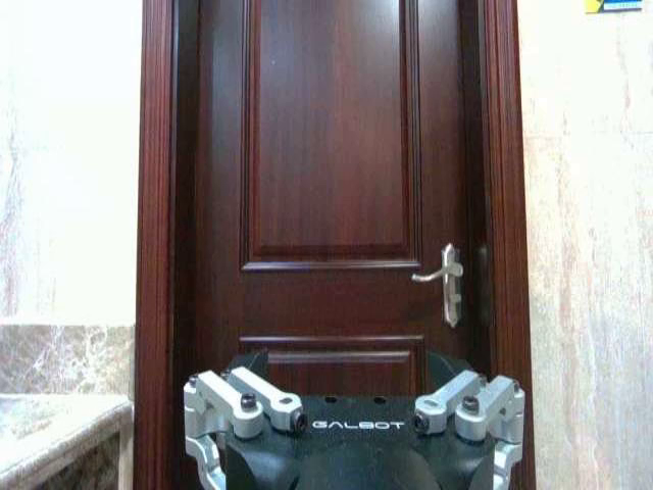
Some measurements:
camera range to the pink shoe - not in this picture
